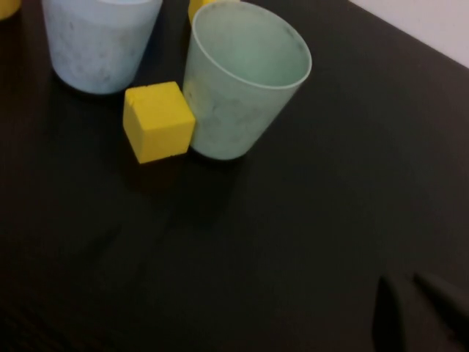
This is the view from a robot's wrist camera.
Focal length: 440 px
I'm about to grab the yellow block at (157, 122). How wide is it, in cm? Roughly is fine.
about 5 cm
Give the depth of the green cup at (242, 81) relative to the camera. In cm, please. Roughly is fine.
about 26 cm
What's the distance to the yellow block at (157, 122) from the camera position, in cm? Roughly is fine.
about 29 cm
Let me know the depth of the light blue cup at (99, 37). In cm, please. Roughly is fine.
about 29 cm
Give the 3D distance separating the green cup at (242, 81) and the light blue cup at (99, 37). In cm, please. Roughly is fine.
about 10 cm
